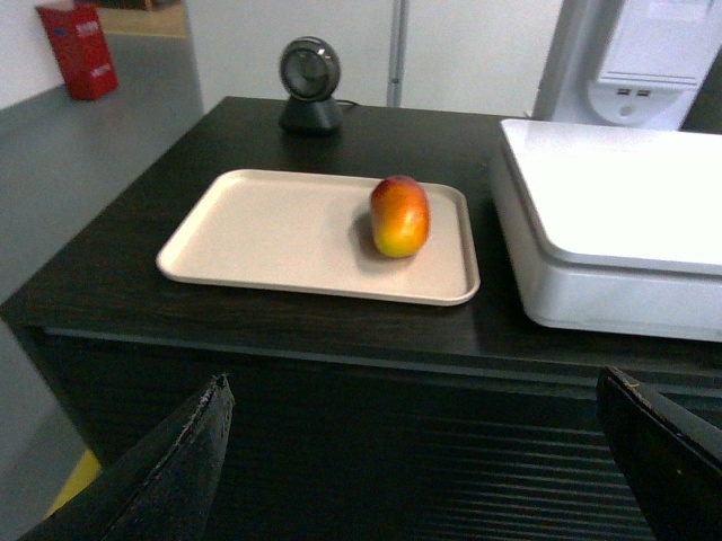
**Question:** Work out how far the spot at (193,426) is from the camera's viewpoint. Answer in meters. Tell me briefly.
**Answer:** It's about 0.082 m away.

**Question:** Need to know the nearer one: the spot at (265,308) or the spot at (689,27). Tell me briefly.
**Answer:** The spot at (265,308) is nearer.

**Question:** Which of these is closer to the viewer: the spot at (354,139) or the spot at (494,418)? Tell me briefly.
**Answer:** Pretty sure it's the spot at (494,418).

